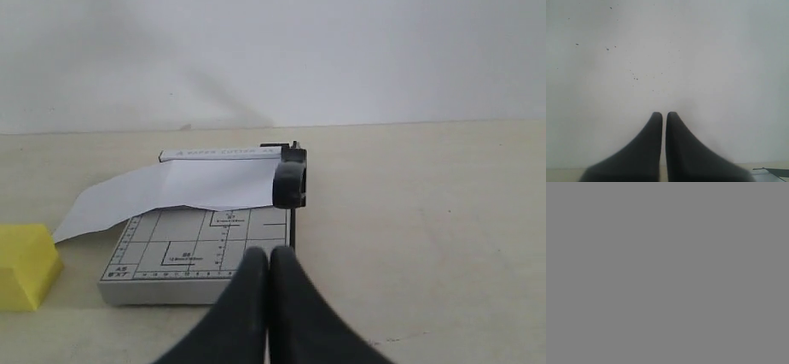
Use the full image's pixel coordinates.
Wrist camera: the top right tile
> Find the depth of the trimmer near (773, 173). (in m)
Approximately 0.622 m.
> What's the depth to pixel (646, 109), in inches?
Approximately 26.6 in.
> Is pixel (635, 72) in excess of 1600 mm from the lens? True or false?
False.
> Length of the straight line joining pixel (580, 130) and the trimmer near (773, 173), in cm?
Approximately 66.9 cm.
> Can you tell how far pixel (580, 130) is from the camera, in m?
Approximately 0.628 m.
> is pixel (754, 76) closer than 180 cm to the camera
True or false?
True.
